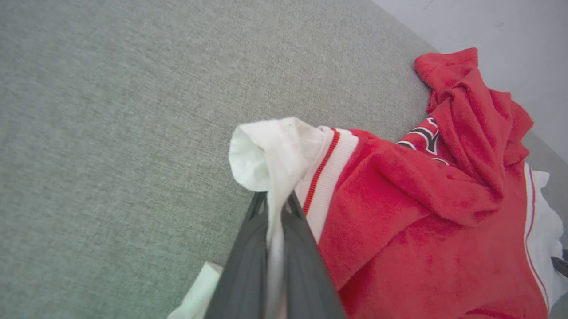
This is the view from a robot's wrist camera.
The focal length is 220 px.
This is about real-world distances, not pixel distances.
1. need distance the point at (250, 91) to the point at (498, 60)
55.1 centimeters
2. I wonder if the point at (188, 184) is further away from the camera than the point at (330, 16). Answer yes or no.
no
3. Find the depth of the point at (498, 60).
41.2 centimeters
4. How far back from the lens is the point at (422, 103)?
20.0 centimeters
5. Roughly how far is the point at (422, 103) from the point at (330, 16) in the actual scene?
11.8 centimeters
